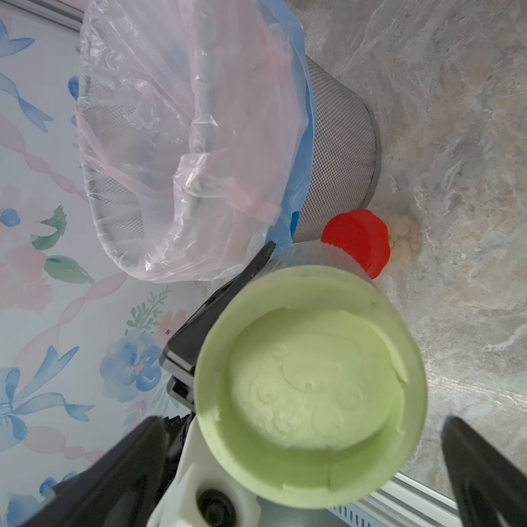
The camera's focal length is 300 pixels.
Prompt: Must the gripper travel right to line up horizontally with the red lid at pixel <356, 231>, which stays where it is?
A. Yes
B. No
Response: A

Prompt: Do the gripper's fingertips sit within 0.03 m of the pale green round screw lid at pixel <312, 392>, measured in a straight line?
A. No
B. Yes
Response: B

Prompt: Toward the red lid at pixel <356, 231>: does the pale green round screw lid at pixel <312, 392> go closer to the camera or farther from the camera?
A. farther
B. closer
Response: A

